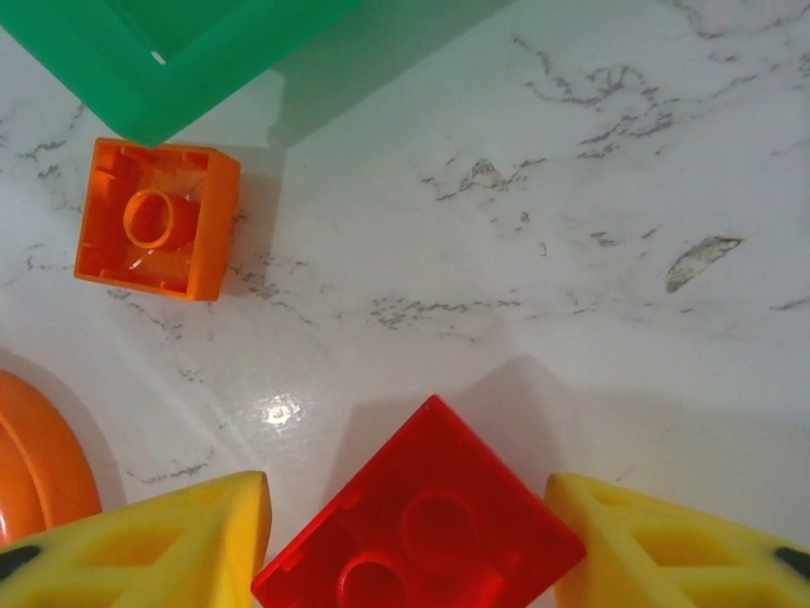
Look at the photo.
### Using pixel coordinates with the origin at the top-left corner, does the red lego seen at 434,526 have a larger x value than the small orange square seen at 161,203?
yes

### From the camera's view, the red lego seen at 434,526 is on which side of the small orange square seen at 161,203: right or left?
right

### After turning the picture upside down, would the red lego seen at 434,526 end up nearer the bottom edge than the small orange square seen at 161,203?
no

